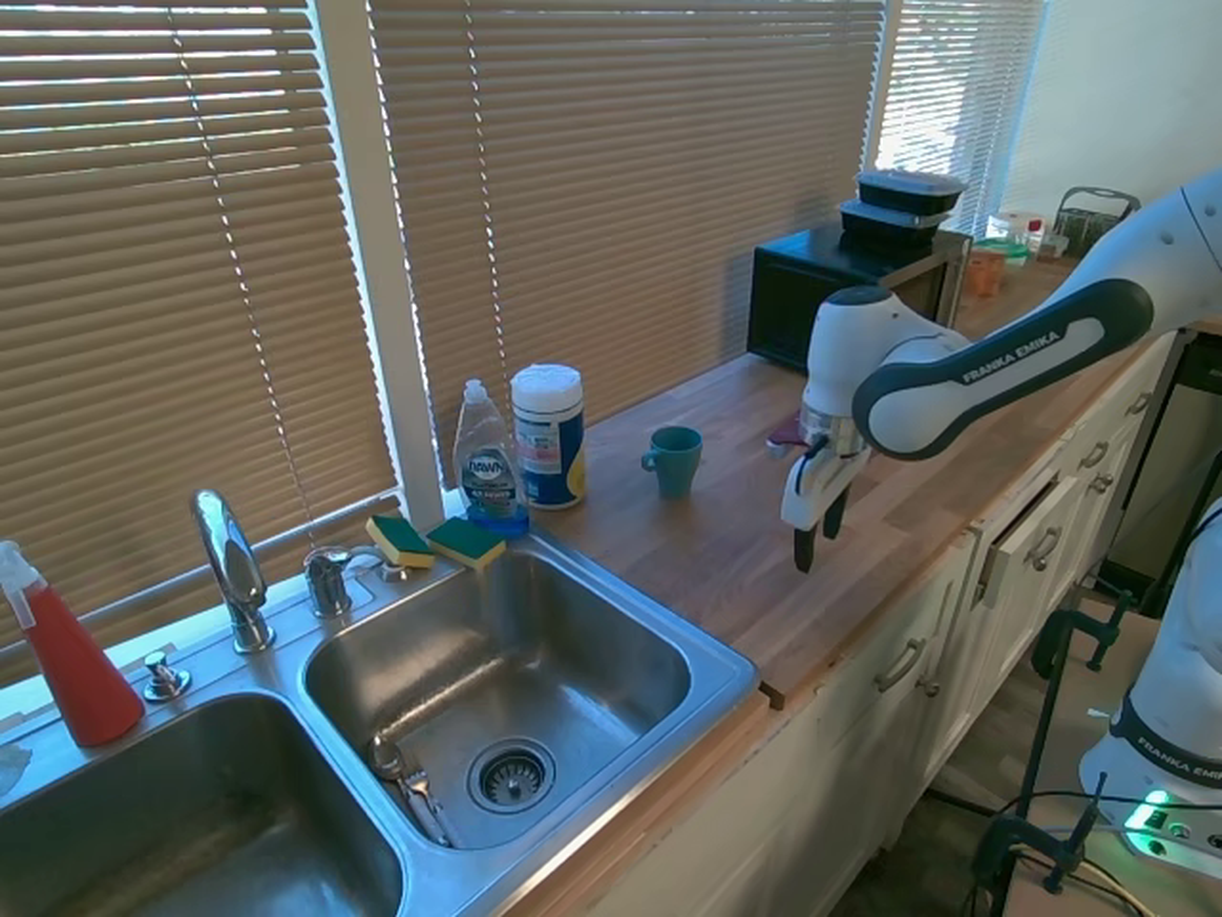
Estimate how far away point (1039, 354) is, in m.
0.660
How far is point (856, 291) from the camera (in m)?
0.827
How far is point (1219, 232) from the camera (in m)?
0.595
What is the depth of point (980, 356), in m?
0.681
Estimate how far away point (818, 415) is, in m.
0.864
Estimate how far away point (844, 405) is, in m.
0.845
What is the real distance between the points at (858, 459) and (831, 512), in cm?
8.9
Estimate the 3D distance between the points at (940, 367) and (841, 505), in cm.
32.6
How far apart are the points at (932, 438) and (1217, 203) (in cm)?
27.6
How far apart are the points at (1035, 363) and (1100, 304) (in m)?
0.066
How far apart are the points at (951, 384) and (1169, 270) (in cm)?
18.2
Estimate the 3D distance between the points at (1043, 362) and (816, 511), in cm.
29.5
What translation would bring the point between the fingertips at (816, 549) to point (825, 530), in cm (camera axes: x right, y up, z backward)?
2.0, 2.2, -2.7
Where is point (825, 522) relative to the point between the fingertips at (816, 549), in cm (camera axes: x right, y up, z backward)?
1.9, 3.3, -2.2
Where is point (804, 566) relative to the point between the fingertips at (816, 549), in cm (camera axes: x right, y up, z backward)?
-2.5, -1.7, 3.8
